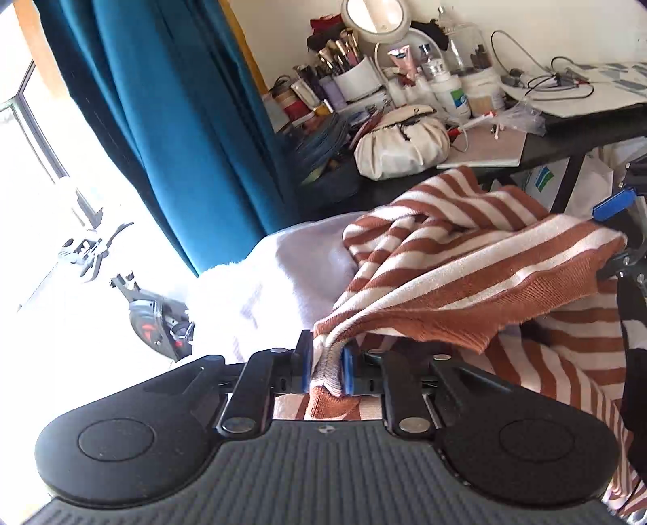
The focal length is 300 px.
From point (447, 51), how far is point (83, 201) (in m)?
2.045

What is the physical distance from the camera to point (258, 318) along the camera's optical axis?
0.893 ft

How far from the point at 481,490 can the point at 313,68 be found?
0.923 meters

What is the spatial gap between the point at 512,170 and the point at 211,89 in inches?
21.68

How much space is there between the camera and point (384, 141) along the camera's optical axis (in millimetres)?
571

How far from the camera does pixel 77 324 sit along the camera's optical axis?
3.982 feet

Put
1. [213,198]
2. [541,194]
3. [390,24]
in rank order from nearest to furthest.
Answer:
[213,198] → [390,24] → [541,194]

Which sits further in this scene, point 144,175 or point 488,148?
point 488,148

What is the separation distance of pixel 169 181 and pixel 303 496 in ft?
1.603

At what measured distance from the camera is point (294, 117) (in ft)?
2.515

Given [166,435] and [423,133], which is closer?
[166,435]

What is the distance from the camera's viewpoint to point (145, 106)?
356 mm

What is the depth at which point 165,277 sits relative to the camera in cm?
151.3

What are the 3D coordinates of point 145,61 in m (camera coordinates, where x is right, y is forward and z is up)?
(-0.288, 0.334, 0.325)

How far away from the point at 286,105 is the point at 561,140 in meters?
0.699

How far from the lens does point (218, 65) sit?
0.452 m

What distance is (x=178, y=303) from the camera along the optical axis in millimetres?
1292

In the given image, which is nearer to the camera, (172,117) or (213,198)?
(172,117)

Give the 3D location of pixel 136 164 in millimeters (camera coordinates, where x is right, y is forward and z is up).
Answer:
(-304, 399, 161)

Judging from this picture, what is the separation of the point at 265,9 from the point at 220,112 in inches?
26.97

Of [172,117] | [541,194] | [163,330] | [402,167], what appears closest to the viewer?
[172,117]

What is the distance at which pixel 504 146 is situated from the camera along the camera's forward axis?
0.493 m

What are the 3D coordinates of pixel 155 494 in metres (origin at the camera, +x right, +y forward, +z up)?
(-0.030, 0.034, -0.040)
